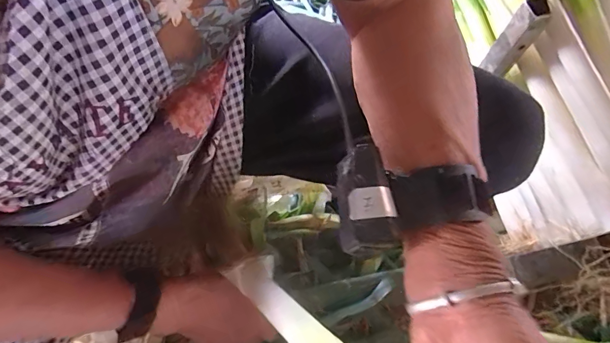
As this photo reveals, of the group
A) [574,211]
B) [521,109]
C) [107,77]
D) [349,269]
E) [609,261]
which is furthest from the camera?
[349,269]

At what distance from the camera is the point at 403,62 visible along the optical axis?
26.5 centimetres

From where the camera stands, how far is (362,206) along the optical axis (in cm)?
22.9

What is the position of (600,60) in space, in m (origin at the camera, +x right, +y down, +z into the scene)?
(0.290, -0.109, 0.372)

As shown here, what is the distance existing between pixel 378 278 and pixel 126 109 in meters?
0.432

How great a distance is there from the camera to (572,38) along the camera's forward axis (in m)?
0.374

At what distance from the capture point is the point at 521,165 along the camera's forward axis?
0.317m

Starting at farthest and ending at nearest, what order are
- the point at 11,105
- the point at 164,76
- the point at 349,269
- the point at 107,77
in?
the point at 349,269
the point at 164,76
the point at 107,77
the point at 11,105

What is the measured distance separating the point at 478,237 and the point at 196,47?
224 millimetres

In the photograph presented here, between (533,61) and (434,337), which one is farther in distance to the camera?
(533,61)

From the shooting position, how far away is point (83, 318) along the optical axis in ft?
1.024

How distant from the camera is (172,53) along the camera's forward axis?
259mm

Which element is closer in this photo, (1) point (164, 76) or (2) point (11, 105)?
(2) point (11, 105)

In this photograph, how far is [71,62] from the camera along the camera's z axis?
0.224 m

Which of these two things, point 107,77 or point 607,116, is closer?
point 107,77

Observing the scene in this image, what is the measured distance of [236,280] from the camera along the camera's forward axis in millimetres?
367

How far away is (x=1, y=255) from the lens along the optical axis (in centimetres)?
29.3

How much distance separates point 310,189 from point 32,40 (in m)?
0.400

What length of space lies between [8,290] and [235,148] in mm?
217

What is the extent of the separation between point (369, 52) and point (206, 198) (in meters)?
0.254

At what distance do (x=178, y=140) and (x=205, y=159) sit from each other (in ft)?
0.192

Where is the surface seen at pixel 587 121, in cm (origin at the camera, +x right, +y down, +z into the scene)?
(28.6, -5.0, 38.3)

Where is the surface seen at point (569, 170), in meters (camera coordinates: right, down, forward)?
(0.297, -0.001, 0.426)
